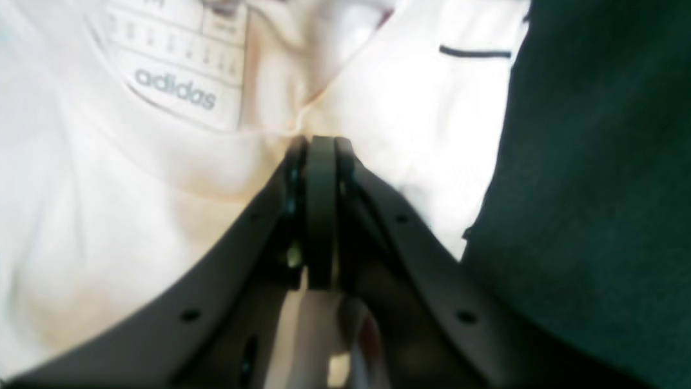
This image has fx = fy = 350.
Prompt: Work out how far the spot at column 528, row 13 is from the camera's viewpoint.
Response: Roughly 115 mm.

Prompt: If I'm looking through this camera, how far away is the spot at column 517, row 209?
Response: Roughly 119 mm.

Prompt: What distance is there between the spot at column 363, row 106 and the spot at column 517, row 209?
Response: Roughly 61 mm.

